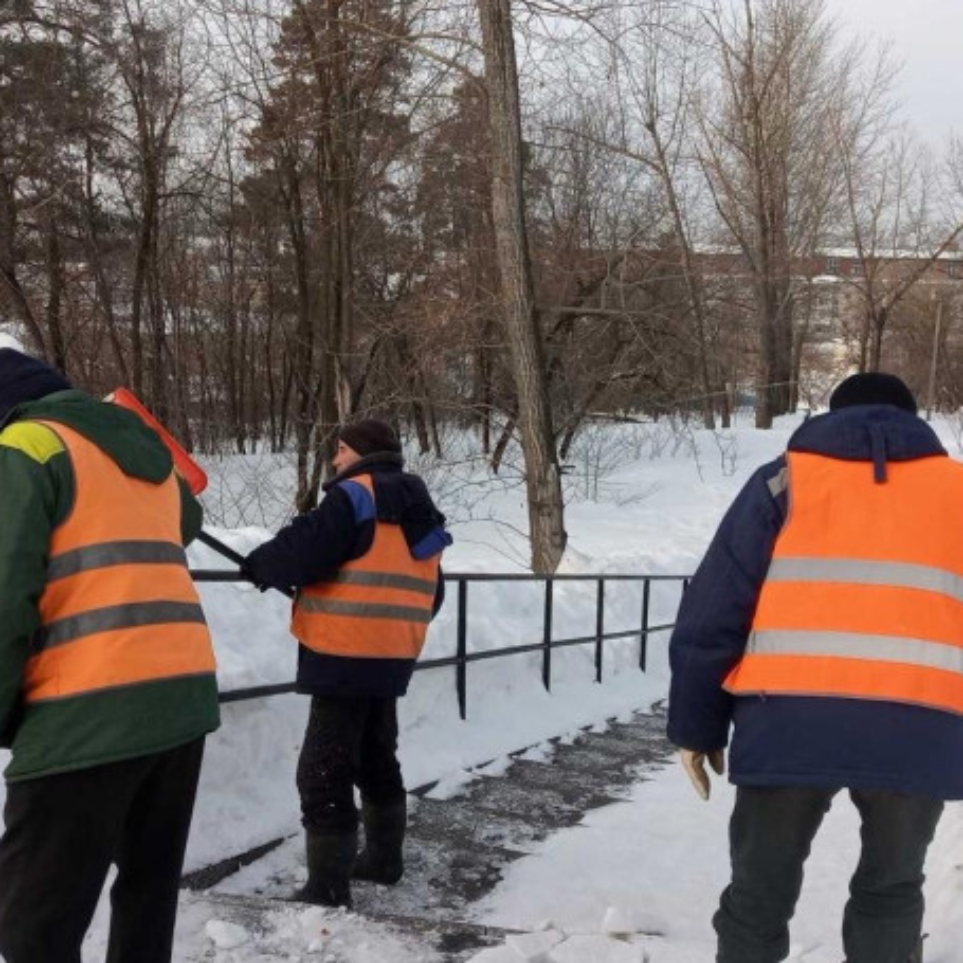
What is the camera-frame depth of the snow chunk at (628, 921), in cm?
342.2
